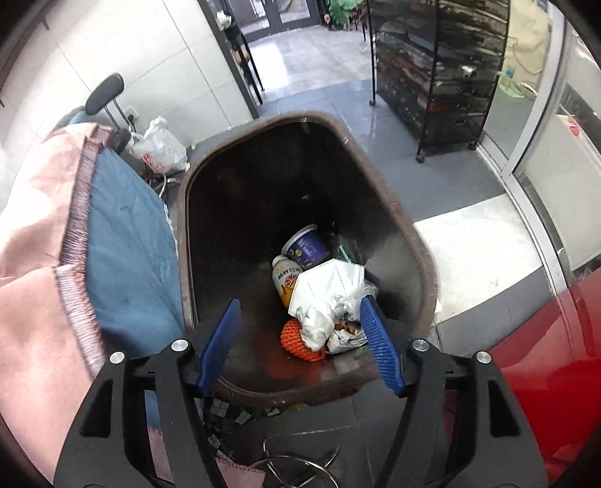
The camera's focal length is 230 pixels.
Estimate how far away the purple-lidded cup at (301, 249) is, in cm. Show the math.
Actual size ≈ 7.2 cm
Opposite edges: (289, 256), (322, 240)
Apparent size = √((322 − 289)² + (256 − 240)²) = 37 px
Distance = focal length × actual size / apparent size = 230 × 7.2 / 37 = 44.8 cm
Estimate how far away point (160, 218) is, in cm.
46.0
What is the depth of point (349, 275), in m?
0.373
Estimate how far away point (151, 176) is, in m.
1.093
